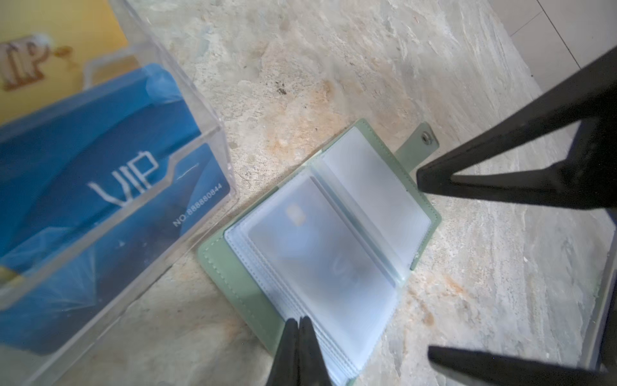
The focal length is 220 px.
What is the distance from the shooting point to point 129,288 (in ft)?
0.287

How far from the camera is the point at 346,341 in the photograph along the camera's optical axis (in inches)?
4.52

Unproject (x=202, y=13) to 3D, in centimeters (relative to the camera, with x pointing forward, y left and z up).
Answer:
(15.1, 6.6, 12.6)

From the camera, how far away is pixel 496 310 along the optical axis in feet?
0.625

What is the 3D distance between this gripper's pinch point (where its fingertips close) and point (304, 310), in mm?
18

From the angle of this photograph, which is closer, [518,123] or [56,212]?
[56,212]

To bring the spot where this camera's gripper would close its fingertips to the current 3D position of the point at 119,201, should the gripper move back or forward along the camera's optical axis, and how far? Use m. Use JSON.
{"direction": "back", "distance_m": 0.020}

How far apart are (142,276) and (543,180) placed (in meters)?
0.189

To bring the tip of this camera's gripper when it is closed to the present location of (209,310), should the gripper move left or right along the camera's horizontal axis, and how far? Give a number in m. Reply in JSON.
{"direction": "left", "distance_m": 0.041}

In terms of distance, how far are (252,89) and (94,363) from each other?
0.512 feet

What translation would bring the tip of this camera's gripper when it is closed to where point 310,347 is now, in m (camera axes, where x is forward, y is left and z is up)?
(-0.020, -0.005, 0.006)

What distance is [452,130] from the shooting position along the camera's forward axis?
0.247 m

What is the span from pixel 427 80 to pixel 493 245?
186mm

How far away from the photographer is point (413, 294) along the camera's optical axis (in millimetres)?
157

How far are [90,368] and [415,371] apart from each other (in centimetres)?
17.3

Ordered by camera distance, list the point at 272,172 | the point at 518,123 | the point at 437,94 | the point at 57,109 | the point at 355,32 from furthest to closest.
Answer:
1. the point at 437,94
2. the point at 355,32
3. the point at 272,172
4. the point at 518,123
5. the point at 57,109

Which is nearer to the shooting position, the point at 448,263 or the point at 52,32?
the point at 52,32

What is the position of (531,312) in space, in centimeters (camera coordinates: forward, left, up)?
(21.1, -23.0, -9.8)

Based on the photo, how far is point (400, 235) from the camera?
0.158 meters

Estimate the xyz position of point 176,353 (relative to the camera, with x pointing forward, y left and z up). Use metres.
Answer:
(0.094, 0.053, -0.060)

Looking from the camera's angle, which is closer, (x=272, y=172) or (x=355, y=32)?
(x=272, y=172)

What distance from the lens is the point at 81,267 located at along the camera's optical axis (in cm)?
7.1

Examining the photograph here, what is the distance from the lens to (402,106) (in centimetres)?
21.9

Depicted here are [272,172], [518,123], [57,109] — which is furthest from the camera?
[272,172]

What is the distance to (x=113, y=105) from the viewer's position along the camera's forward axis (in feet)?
0.221

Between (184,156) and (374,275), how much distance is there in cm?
11.8

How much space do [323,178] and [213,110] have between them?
0.079 m
